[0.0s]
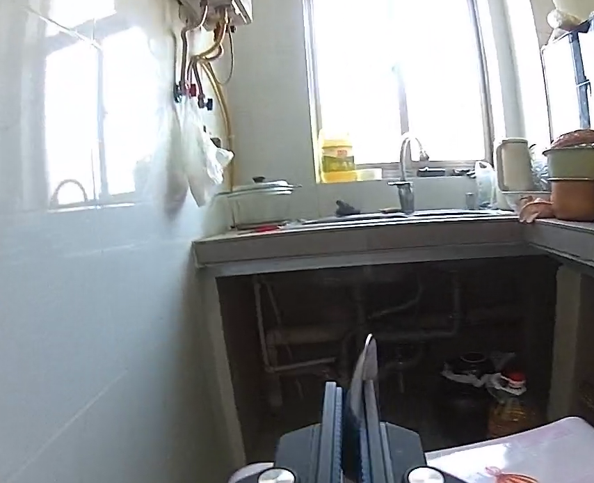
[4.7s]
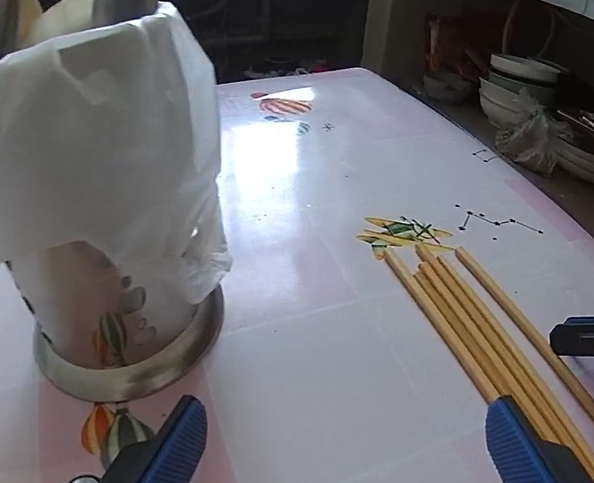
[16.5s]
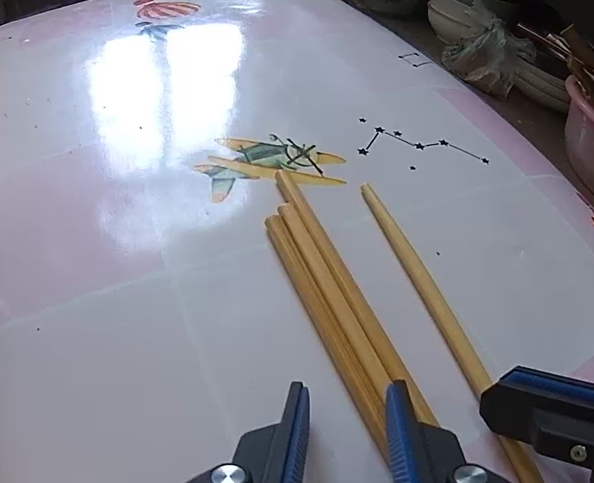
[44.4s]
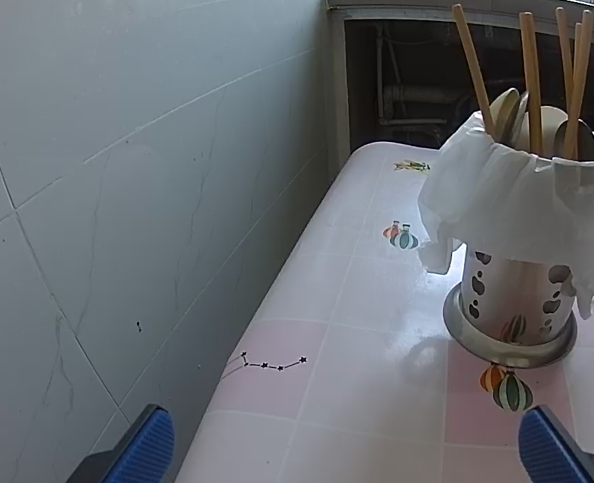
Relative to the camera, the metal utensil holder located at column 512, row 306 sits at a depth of 10.8 in.
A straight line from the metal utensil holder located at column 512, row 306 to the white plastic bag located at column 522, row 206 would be 3.7 in long.
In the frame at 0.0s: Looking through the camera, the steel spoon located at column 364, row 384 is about 4.2 in away.
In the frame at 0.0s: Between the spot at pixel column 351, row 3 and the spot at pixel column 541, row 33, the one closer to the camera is the spot at pixel column 541, row 33.
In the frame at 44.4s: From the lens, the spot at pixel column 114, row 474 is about 2.8 in away.
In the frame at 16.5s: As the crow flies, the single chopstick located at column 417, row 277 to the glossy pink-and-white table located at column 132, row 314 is 4.2 in.
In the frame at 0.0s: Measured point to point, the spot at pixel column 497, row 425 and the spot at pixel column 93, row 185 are 45.9 in apart.
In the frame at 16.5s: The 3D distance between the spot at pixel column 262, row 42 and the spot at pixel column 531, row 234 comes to 9.3 in.
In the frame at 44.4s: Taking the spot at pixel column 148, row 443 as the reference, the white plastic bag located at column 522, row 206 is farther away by 5.0 in.
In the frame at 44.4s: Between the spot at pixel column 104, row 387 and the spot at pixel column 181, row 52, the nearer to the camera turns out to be the spot at pixel column 104, row 387.
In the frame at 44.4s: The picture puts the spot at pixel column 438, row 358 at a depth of 11.9 in.
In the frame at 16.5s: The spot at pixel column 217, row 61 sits 10.8 in from the camera.
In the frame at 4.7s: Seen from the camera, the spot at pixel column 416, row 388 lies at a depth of 7.9 in.
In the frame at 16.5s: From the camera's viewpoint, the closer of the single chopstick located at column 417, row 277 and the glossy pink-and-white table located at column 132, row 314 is the glossy pink-and-white table.
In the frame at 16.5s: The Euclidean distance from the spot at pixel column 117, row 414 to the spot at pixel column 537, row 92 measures 25.8 in.
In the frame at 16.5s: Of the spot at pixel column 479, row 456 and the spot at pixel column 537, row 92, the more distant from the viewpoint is the spot at pixel column 537, row 92.
